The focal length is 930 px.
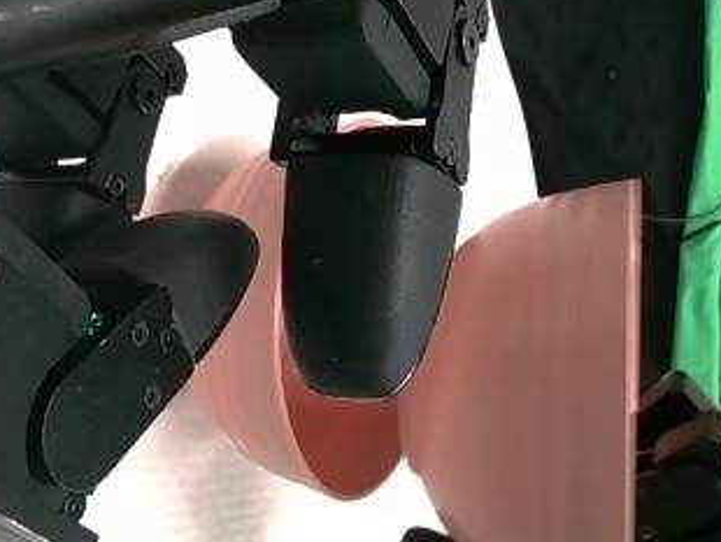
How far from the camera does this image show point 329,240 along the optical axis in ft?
0.431

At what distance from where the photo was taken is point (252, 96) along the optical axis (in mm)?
330

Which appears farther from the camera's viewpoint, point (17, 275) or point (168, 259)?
point (168, 259)

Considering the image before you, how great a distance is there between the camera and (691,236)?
95.6 cm

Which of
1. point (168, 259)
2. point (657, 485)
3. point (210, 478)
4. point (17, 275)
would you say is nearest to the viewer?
point (17, 275)

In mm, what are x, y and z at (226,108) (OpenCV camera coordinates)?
(-46, -56, 315)

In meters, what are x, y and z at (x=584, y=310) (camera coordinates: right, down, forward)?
(0.052, 0.009, 0.214)

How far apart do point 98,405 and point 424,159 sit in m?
0.053

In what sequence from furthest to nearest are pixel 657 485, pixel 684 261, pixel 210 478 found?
pixel 684 261
pixel 210 478
pixel 657 485

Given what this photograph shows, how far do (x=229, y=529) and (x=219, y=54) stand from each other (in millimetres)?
165

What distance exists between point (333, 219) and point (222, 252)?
16 mm

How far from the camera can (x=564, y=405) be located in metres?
0.214

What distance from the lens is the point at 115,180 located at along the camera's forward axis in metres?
0.134

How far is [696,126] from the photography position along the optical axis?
34.76 inches

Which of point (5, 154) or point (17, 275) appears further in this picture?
point (5, 154)

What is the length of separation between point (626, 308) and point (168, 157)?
0.494 feet

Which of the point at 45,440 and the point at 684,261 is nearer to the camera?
the point at 45,440

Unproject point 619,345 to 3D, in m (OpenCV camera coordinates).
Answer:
(0.057, 0.016, 0.206)

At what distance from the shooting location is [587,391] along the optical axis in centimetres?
21.0

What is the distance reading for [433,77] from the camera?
4.87 inches

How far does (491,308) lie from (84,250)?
0.442 ft

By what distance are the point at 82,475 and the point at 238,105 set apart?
0.234 m

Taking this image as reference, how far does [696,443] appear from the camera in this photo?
20.7cm
